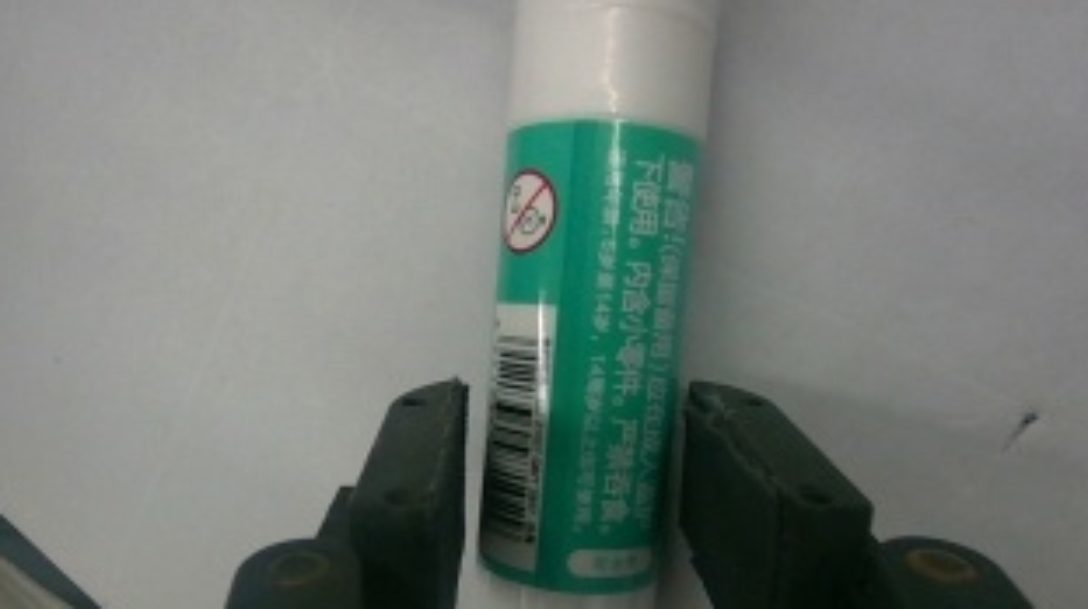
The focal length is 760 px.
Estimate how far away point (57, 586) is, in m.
0.202
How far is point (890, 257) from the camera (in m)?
0.099
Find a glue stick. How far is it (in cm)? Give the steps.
Location: (617, 36)
Endpoints: (498, 326), (680, 342)
Size in pixels = √((680 - 498)² + (342 - 326)²) = 183 px
Actual size ≈ 2.0 cm
Depth = focal length · actual size / size in pixels = 760 · 2.0 / 183 = 8.3 cm
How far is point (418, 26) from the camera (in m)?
0.124
